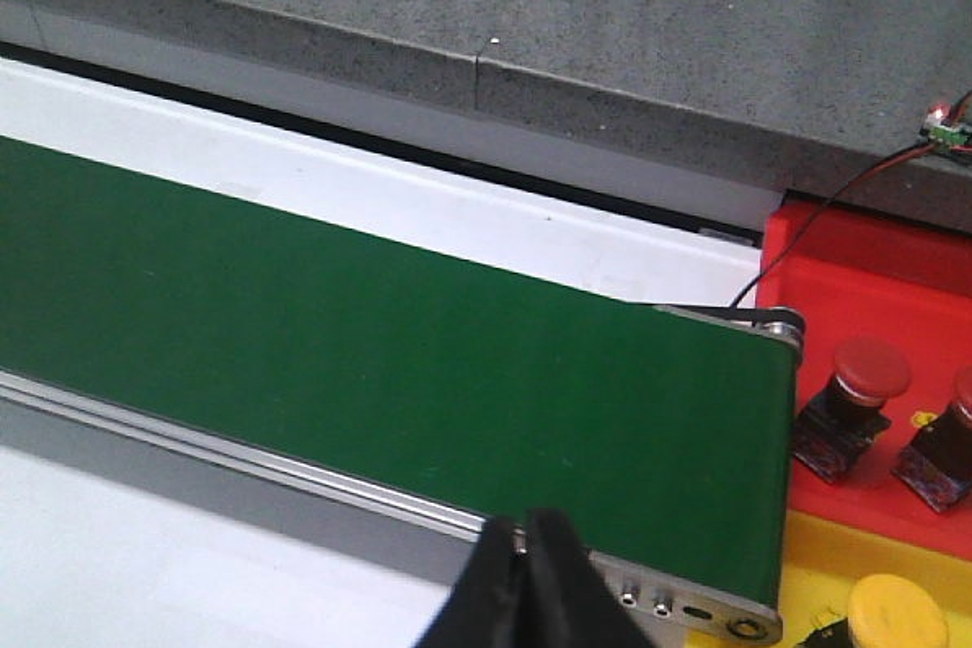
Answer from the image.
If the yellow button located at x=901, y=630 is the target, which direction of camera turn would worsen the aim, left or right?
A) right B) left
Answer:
B) left
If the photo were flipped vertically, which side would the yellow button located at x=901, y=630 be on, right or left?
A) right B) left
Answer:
A) right
